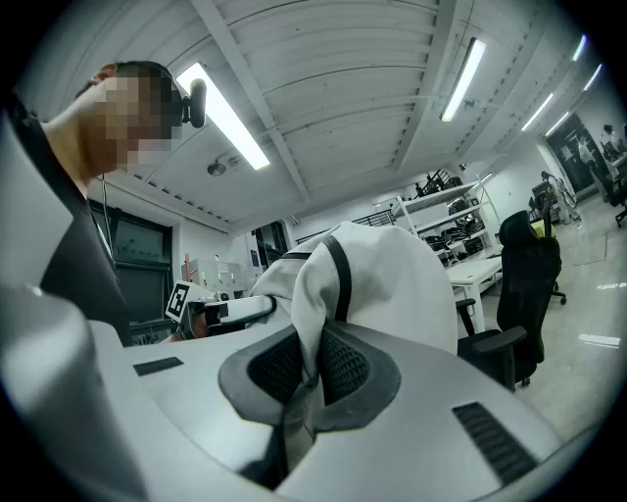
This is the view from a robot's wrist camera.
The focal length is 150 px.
The real-world distance between the surface at (429, 132) and the surface at (218, 170) is approximately 3.4 m.
The range from the camera to the surface at (429, 132) is 1.9 m.
The camera is separated from the surface at (255, 188) by 2.4 m.
Subtracting the depth of the surface at (350, 144) from that of the surface at (280, 195) gives 0.8 m.
Looking at the surface at (302, 123) and the surface at (255, 248), the camera sits closer to the surface at (302, 123).
